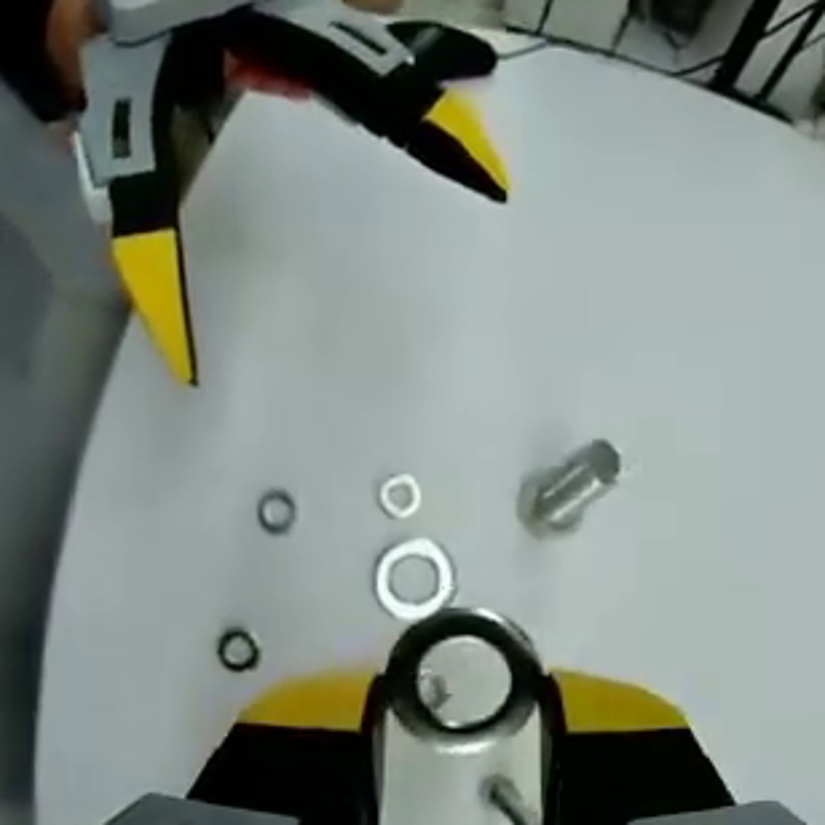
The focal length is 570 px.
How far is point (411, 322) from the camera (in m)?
0.286
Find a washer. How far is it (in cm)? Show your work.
Position in the image: (429, 550)
Edges: (377, 598), (449, 562)
Size in the image = √((449 - 377)² + (598 - 562)²) = 80 px
Actual size ≈ 3.5 cm
Depth = focal length × actual size / size in the image = 570 × 3.5 / 80 = 24.9 cm
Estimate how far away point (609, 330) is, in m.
0.299
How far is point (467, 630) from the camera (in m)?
0.126
